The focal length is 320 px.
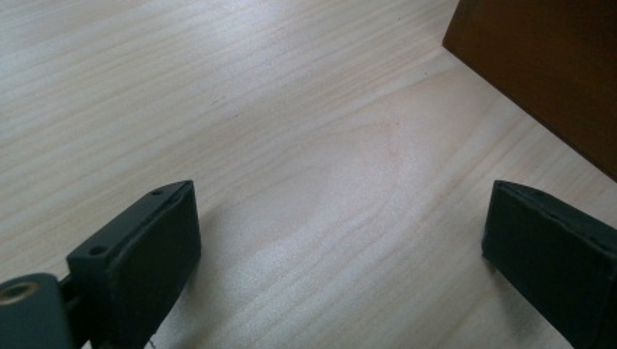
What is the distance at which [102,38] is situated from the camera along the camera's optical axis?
0.491 ft

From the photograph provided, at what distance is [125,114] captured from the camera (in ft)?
0.43

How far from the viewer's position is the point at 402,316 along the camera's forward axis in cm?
10.1

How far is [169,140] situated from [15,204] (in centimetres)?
5.7

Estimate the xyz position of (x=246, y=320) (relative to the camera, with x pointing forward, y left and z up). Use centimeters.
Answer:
(9.9, 2.0, -4.6)

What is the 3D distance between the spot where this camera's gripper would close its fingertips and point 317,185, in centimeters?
0.9

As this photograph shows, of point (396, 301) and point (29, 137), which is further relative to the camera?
point (29, 137)

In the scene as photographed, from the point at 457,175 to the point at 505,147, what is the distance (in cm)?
2.6

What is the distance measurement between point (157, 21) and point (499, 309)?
0.19m

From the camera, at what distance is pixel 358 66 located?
0.15 metres

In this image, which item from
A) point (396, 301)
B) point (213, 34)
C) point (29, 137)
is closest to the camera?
point (396, 301)

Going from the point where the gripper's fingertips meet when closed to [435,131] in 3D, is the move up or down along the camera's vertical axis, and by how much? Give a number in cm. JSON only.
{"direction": "up", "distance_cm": 2.6}

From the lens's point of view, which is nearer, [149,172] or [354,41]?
[149,172]

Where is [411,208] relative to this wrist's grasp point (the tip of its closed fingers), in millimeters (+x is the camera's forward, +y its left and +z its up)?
(3, -28, -5)

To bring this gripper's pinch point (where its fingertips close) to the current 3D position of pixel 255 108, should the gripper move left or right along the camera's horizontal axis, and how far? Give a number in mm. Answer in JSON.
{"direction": "left", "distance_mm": 32}

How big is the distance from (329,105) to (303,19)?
52mm

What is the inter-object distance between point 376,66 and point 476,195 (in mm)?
72

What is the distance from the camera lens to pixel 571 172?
0.410 feet

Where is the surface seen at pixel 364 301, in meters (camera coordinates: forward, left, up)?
(0.102, -0.018, -0.041)

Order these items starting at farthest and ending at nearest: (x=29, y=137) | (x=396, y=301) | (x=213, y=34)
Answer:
(x=213, y=34) > (x=29, y=137) > (x=396, y=301)

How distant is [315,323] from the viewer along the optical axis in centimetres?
9.9

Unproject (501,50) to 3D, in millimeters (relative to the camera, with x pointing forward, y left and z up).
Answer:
(133, -82, 53)

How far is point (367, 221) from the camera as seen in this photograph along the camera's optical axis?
0.11m

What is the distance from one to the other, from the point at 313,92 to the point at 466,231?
83 millimetres

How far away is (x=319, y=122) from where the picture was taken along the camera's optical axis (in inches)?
5.19

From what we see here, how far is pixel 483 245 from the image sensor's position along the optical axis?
105 millimetres

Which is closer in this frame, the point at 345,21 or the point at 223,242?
the point at 223,242
